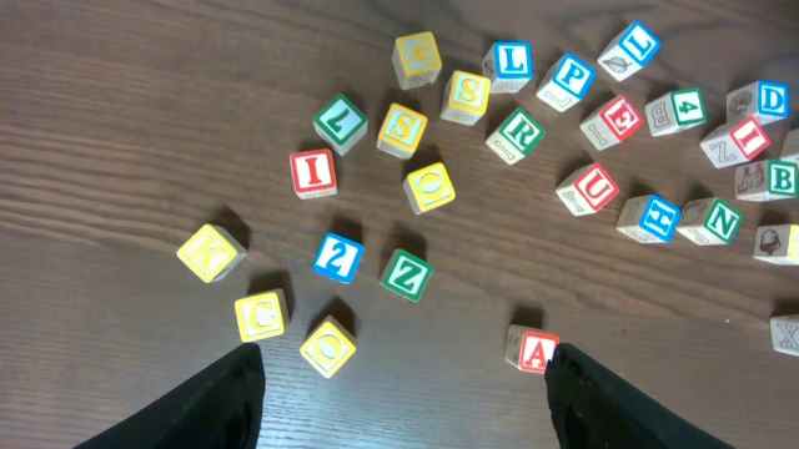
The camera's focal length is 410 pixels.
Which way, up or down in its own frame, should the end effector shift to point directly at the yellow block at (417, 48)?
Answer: Up
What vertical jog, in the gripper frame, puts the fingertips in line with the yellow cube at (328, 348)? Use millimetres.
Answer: 133mm down
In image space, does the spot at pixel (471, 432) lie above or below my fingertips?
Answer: Below
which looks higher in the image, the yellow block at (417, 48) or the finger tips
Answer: The yellow block at (417, 48)
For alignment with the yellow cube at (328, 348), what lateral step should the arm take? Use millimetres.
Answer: 52mm to the left
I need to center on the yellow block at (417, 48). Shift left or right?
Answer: Right
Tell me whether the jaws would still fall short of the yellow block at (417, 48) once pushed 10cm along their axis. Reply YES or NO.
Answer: YES
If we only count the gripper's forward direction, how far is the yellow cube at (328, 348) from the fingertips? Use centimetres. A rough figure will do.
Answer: 15cm
